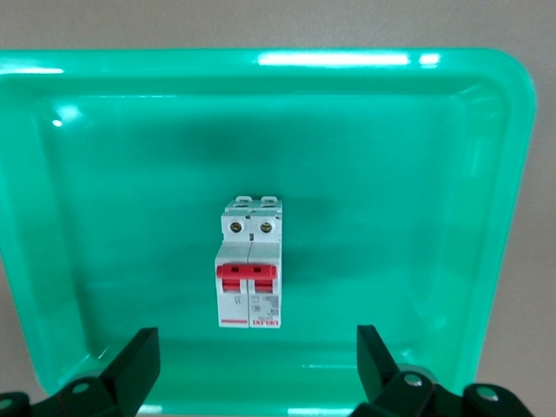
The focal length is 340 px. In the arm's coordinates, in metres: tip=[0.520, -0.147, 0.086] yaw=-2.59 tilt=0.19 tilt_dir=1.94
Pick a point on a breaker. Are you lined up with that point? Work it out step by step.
Breaker: pixel (248, 264)
Going straight down, the gripper lands at: (262, 302)
Error right in the image ≈ -0.006 m
Error up in the image ≈ 0.024 m
Image right, in the arm's axes = (cos(yaw), sin(yaw)) = (cos(-2.59), sin(-2.59)) = (-0.852, -0.524)
Image up, in the arm's axes = (-sin(yaw), cos(yaw)) = (0.524, -0.852)
Move = error right · image right + error up · image up = -0.006 · (-0.852, -0.524) + 0.024 · (0.524, -0.852) = (0.018, -0.017) m
Target = tip + move = (0.520, -0.147) + (0.018, -0.017) = (0.538, -0.164) m
Length of the move = √(0.018² + (-0.017)²) = 0.025 m
Lined up (within 0.02 m)? 0.025 ≥ 0.02, so no
